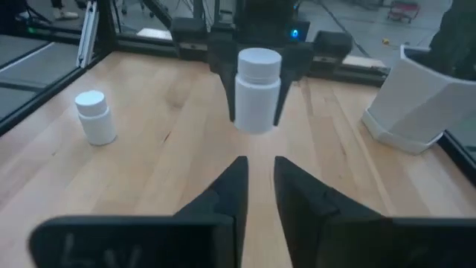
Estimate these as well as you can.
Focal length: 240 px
The physical width of the bottle at (256,78) comes out to 1.5 in.
From the image, the width of the white cap at (258,59) is estimated at 1.4 in.
At full length, the bottle at (256,78) measures close to 3.0 in.
The camera is separated from the white cap at (258,59) by 7.6 in.
